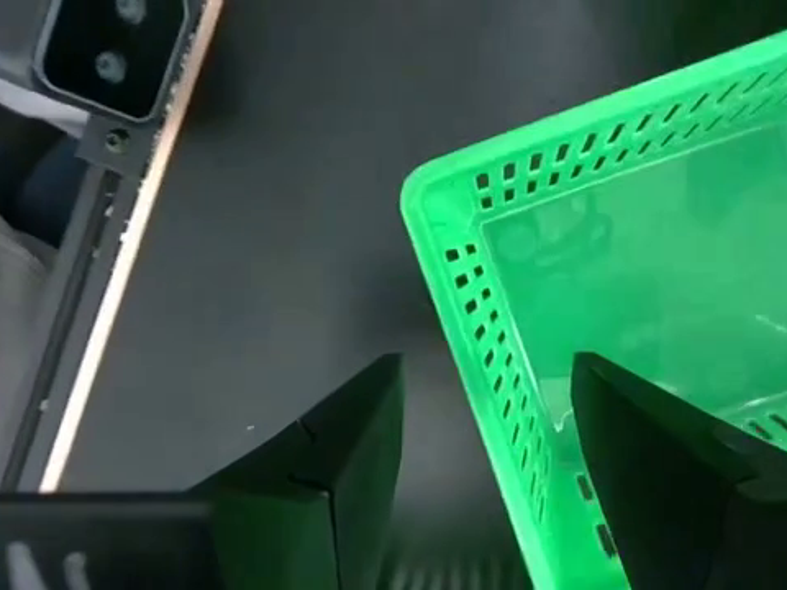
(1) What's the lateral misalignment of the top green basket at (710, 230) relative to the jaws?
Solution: Right by 3.0 inches.
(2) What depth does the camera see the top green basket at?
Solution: 7.0 inches.
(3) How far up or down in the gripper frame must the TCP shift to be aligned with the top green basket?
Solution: Up by 0.5 inches.
